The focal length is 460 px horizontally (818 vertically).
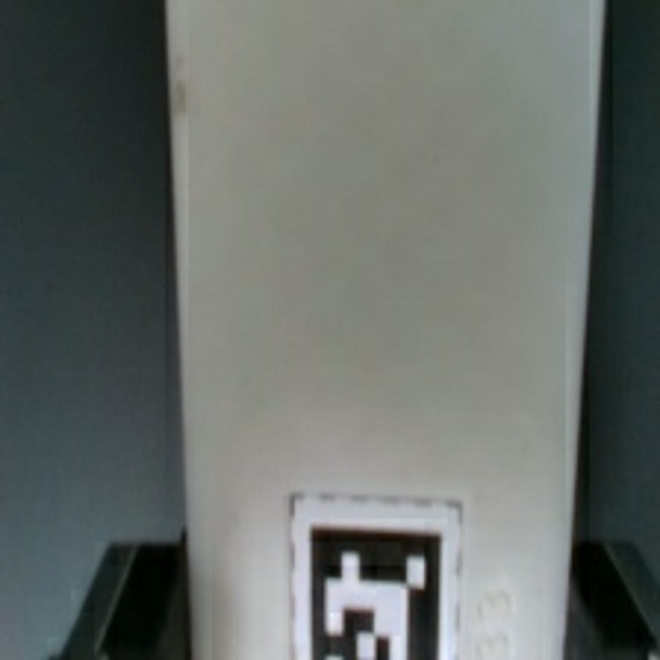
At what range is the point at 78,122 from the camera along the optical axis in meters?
0.097

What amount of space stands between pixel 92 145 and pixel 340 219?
0.065m

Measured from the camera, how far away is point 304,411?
6.4 centimetres

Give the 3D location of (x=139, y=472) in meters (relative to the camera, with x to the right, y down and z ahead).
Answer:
(-0.044, 0.019, 0.106)

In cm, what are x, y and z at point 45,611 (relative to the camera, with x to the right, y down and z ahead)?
(-6.9, 3.9, 11.1)

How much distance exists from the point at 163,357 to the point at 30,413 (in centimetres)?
3.2

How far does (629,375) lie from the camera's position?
3.87 inches

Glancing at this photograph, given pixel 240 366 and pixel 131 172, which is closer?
pixel 240 366

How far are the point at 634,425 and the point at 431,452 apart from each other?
6.2 cm

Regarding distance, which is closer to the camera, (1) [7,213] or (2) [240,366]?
(2) [240,366]

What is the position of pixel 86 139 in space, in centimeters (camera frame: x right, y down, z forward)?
(-5.2, -2.2, 9.7)

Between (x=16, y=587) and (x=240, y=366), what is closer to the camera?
(x=240, y=366)

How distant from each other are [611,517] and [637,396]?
0.052ft

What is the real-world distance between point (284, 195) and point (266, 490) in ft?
0.076

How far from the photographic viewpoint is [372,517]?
6.5 centimetres

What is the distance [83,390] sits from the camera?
0.105m

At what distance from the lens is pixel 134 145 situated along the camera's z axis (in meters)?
0.097

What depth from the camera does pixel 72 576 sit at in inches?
4.33

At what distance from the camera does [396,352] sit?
6.2 cm

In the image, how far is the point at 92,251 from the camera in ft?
0.330
